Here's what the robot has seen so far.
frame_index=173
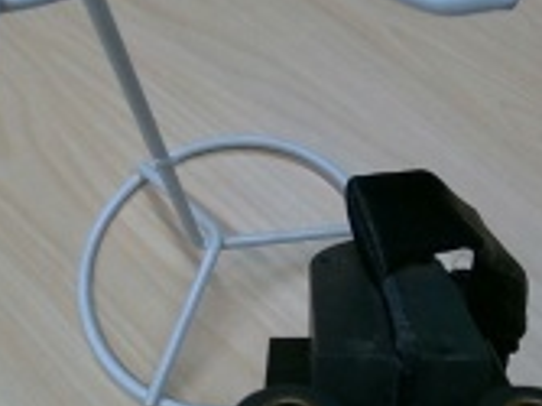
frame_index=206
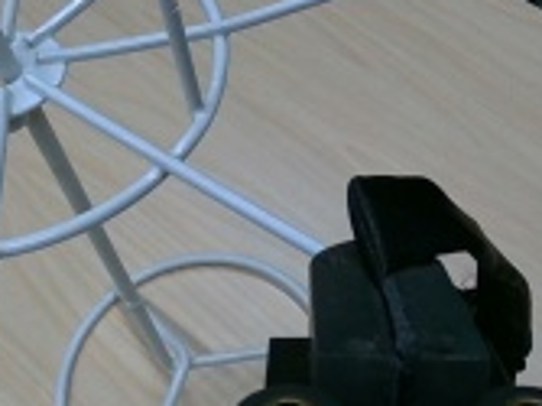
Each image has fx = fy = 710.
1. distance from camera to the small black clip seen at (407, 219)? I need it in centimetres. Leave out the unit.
11.2
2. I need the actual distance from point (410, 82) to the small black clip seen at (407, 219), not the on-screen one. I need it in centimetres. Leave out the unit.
34.1
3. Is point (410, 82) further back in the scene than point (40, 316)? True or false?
True.
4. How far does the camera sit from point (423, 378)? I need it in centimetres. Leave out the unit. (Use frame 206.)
7.7
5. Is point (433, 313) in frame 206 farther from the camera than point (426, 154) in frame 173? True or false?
False.
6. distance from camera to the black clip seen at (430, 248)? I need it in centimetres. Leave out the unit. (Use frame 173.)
10.4
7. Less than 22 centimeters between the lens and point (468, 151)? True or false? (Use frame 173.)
False.
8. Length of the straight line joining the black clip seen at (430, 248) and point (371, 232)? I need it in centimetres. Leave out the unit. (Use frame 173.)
1.0
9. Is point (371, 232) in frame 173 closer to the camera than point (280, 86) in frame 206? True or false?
True.
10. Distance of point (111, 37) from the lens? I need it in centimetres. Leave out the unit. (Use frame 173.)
19.0
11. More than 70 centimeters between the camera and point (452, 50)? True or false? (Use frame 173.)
False.
